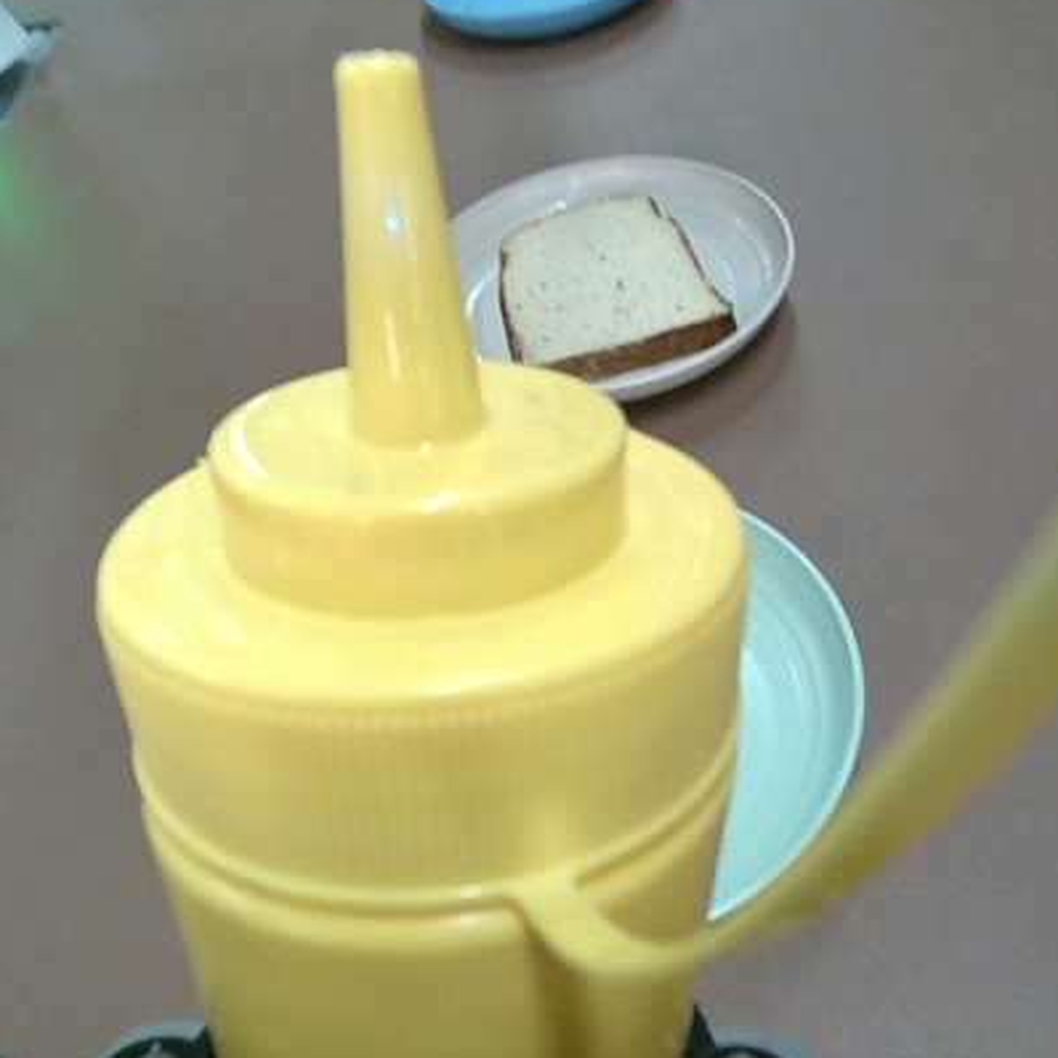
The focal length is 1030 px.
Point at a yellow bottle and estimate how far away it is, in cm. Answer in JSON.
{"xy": [423, 628], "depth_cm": 7.6}
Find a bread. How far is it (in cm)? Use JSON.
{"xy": [607, 293], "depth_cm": 52.1}
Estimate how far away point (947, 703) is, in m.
0.365
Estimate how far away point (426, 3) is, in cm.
77.3
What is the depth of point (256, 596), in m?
0.079
